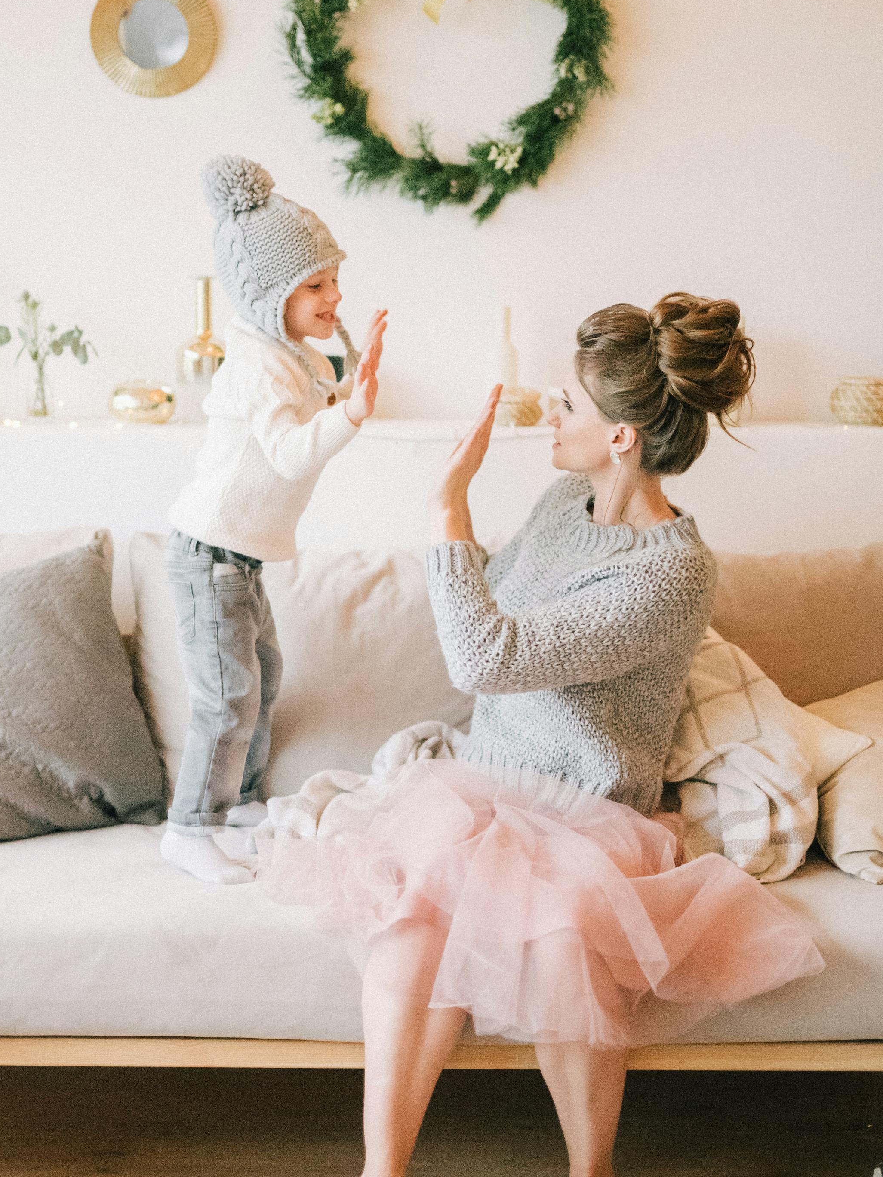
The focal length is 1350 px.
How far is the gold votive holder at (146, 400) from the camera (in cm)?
272.5
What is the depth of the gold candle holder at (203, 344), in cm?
276.4
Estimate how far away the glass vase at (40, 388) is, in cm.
285.7
